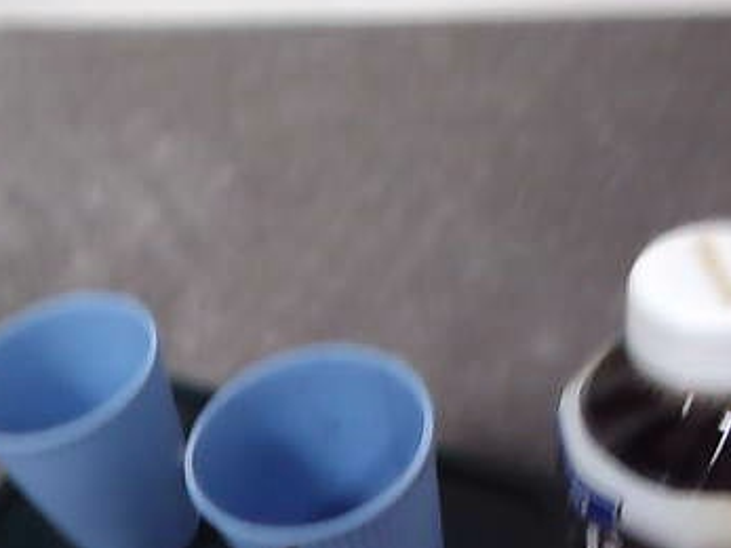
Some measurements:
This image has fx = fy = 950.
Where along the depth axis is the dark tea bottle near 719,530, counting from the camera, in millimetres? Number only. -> 190
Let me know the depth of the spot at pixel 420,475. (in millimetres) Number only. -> 283
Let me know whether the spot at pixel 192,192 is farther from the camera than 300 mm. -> yes
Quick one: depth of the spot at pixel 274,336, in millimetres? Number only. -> 514
